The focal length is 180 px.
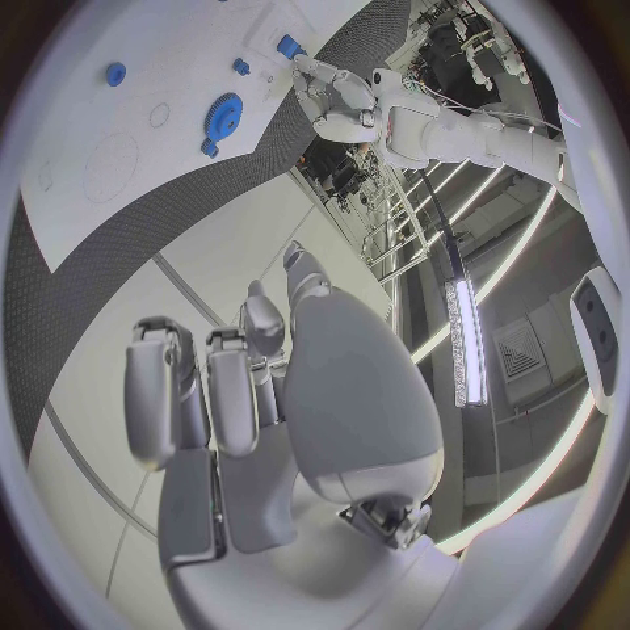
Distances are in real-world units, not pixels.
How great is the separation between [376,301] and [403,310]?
4.686 feet

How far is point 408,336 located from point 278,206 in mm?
2122

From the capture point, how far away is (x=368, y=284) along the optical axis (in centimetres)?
128.2

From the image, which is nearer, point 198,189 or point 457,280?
point 198,189

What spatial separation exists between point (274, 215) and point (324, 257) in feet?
1.303

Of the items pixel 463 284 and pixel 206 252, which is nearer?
pixel 463 284

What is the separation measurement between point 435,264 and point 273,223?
2.520 metres

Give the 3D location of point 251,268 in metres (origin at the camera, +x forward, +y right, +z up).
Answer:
(1.022, -0.348, 0.222)

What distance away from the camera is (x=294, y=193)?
105.7 centimetres

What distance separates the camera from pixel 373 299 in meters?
1.314

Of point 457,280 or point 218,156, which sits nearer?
point 218,156

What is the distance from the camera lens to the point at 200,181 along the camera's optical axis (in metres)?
0.242

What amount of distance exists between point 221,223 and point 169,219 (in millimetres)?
760

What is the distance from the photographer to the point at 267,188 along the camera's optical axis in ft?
3.187

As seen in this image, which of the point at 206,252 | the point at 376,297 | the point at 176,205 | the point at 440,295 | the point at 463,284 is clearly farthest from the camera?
the point at 440,295

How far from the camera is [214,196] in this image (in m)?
0.325

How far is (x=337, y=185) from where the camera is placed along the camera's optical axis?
159.0 centimetres

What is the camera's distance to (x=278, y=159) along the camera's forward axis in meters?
0.472

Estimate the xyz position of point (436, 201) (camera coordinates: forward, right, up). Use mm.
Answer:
(541, 508, 361)

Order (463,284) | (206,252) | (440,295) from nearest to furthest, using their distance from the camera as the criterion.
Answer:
(463,284) → (206,252) → (440,295)

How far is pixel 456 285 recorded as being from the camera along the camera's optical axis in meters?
0.530

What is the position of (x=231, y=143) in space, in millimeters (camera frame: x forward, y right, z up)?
(232, -133, 235)

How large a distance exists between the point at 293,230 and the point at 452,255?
2.959 ft
